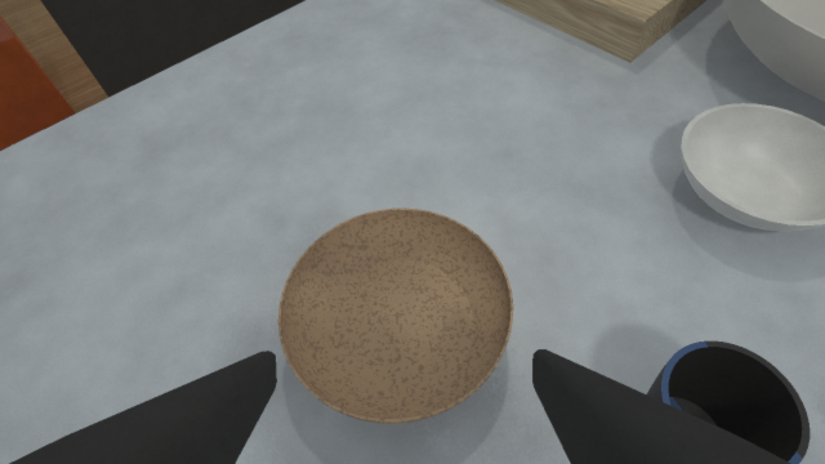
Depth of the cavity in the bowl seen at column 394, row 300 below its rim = 2.6 centimeters
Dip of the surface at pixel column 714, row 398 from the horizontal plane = 82°
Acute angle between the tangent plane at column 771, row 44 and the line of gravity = 22°
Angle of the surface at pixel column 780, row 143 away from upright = 38°
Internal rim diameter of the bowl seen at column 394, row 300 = 11.5 centimeters
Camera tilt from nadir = 36°
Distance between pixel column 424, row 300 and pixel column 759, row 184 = 22.7 centimeters
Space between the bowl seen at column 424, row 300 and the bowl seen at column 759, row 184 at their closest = 12.9 centimeters
